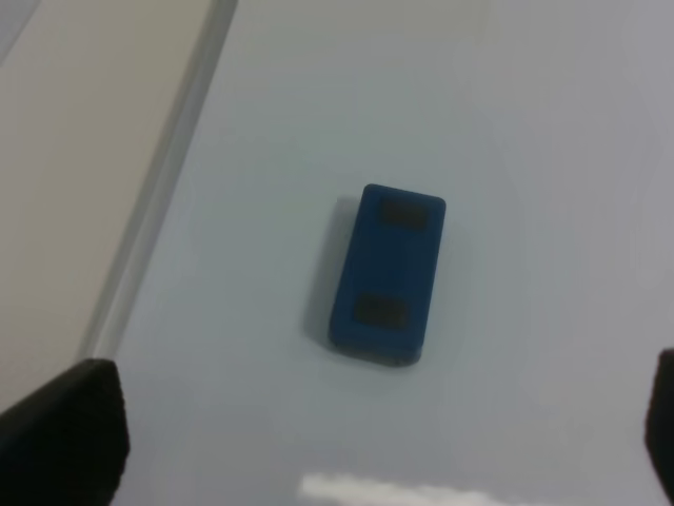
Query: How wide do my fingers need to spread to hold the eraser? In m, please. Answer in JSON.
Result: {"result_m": 0.055}
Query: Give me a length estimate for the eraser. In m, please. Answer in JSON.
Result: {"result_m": 0.111}
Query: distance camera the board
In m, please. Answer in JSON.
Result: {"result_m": 0.467}
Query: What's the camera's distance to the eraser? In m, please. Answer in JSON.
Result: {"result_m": 0.387}
